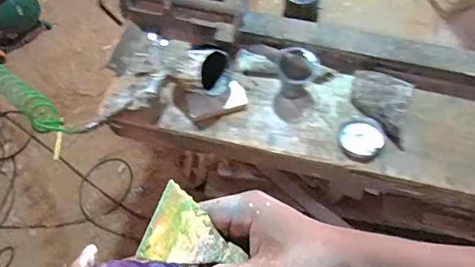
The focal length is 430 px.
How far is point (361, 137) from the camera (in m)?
0.753
